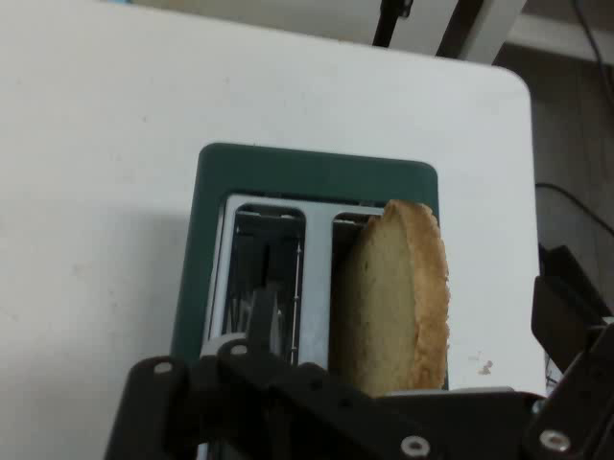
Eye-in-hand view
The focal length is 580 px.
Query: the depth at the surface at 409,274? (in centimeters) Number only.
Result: 23.2
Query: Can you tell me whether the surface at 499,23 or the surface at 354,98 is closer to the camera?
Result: surface at 354,98
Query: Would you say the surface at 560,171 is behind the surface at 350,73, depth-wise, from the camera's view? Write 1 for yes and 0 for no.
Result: 1
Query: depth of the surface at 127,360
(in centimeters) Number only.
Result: 41.0
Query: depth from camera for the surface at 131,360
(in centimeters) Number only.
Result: 41.1
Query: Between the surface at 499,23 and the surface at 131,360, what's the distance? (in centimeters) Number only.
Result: 95.8
